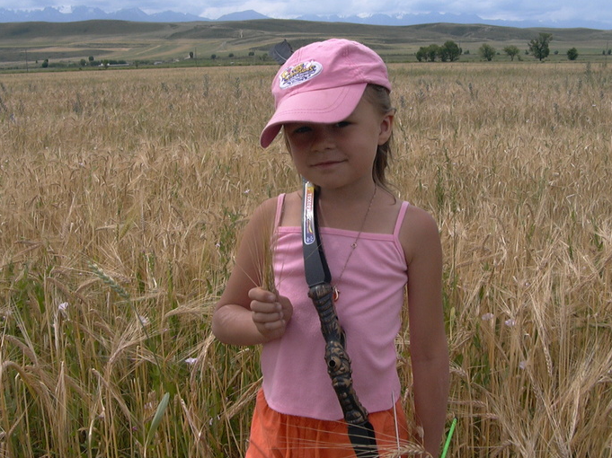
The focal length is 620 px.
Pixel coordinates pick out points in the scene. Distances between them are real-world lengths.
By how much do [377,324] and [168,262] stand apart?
1.14 m

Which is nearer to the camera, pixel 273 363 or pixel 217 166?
pixel 273 363

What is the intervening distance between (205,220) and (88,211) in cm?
95

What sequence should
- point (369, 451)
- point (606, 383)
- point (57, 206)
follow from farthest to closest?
point (57, 206) > point (606, 383) > point (369, 451)

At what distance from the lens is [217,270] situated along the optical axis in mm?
2225

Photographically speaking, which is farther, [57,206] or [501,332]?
[57,206]

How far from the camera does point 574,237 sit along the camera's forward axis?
2.85 m

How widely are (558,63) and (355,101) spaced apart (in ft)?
168

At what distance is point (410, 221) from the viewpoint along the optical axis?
126 cm

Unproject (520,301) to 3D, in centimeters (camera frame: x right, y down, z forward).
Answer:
(62, 21, 179)

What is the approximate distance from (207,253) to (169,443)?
1.03 m

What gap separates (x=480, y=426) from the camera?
177cm

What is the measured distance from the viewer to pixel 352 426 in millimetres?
1157

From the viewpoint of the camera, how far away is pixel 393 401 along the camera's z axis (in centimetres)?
129

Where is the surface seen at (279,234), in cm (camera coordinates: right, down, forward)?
(-5, 1, 129)

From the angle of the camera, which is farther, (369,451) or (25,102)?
(25,102)

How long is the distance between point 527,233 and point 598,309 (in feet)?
2.71

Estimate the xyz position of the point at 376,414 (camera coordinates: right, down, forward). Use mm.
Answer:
(147, 388, 1289)

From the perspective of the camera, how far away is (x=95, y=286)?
2.21 m

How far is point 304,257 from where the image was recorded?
1176 mm

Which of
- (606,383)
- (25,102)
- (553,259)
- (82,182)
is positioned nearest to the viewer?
(606,383)

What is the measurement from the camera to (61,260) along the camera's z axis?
8.31 ft

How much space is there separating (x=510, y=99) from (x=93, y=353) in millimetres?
9779
